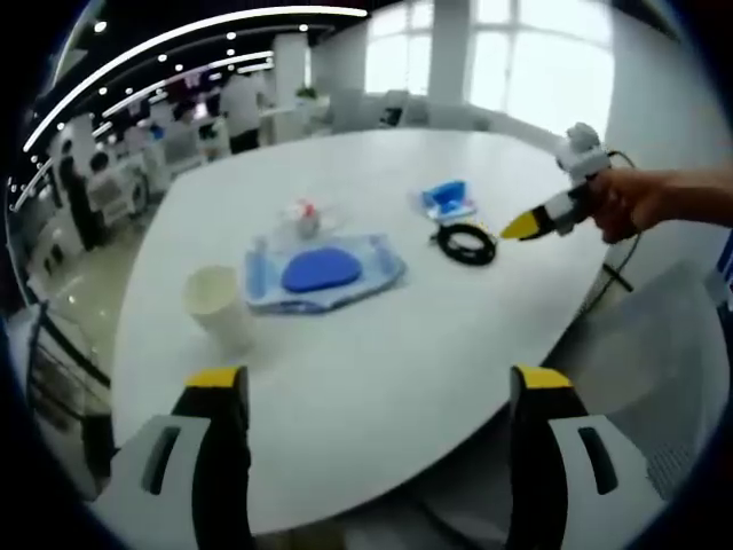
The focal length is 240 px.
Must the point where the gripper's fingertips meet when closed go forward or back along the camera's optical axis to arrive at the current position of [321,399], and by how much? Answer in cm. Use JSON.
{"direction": "forward", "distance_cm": 8.3}

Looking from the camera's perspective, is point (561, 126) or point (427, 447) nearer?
point (427, 447)

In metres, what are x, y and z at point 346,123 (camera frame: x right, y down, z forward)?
(-0.276, -1.361, 1.970)

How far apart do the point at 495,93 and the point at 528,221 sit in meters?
2.73

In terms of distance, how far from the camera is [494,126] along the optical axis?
6.951 ft

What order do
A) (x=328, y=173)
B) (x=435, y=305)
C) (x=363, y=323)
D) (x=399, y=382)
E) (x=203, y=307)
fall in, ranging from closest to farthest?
(x=203, y=307) → (x=399, y=382) → (x=363, y=323) → (x=435, y=305) → (x=328, y=173)

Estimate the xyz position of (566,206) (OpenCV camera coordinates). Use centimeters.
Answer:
(21.3, -7.0, 20.4)

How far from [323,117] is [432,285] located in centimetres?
324.1

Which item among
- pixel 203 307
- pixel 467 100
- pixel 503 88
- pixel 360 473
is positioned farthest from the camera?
pixel 467 100

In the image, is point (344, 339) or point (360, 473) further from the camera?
point (344, 339)

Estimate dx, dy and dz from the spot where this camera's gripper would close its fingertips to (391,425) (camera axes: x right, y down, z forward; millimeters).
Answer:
(17, 94, 67)

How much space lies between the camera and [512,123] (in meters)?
1.91

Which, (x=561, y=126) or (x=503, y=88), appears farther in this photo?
(x=503, y=88)

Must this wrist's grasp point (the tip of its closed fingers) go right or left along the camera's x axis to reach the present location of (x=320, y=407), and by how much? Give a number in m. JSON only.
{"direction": "left", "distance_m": 0.051}

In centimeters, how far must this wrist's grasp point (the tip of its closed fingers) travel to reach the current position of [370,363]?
12.5

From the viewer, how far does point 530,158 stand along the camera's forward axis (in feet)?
3.58

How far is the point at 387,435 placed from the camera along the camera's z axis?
183 mm

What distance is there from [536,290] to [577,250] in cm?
24.5

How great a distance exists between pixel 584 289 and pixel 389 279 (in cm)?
36.8

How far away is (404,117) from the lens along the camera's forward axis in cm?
202.4

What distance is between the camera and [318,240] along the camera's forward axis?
373 millimetres

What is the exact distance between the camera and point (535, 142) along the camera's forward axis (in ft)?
5.84

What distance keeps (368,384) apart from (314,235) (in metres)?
0.25

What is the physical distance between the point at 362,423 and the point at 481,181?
70.0 centimetres

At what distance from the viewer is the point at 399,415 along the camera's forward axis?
19.9cm

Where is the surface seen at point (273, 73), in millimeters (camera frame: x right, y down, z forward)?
(-2132, -4042, 3477)

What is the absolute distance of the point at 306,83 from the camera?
3963 mm
